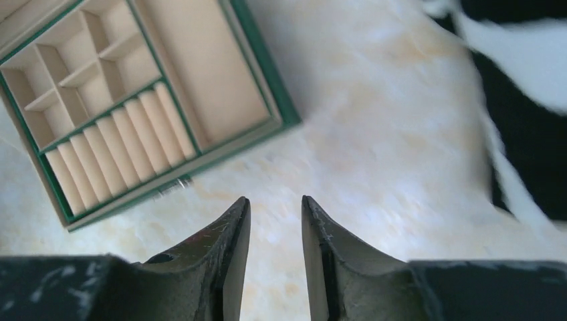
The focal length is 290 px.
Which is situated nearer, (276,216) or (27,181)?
(276,216)

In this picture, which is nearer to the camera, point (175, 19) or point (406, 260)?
point (175, 19)

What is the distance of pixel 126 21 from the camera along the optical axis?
0.230m

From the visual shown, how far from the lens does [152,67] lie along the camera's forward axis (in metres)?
0.231

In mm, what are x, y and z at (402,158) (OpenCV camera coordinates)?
(101, -3, 244)

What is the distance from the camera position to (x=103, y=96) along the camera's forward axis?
25.2 cm

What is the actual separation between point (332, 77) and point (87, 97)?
0.216 m

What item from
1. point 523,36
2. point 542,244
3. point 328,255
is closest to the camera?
point 328,255

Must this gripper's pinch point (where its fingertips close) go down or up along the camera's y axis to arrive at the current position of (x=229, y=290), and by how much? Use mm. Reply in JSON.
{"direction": "down", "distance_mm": 18}

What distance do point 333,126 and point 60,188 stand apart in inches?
10.02

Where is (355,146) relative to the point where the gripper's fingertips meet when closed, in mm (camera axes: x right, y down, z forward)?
(66, -34, 103)

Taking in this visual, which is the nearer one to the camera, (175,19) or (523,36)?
(523,36)

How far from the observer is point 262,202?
10.93 inches

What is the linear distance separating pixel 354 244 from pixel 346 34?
0.678ft

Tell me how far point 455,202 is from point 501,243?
0.049 meters

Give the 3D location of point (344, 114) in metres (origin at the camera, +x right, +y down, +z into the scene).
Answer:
(0.052, -0.042, 0.250)

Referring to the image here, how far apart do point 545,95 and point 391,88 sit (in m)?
0.103

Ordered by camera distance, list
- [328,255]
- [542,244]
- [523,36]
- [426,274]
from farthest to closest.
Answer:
[542,244]
[523,36]
[328,255]
[426,274]

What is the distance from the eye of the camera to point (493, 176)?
202mm

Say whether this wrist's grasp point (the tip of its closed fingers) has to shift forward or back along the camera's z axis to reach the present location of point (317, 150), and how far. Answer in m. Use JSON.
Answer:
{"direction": "forward", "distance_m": 0.110}

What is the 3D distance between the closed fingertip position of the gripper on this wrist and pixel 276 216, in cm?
13.1

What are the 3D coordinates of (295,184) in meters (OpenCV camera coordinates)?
(0.011, 0.020, 0.268)

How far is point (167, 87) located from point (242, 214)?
0.151 metres

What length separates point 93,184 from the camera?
0.252 m

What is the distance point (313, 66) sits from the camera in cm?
25.1

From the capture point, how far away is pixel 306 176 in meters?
0.265

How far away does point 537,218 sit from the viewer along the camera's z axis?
17.9 cm
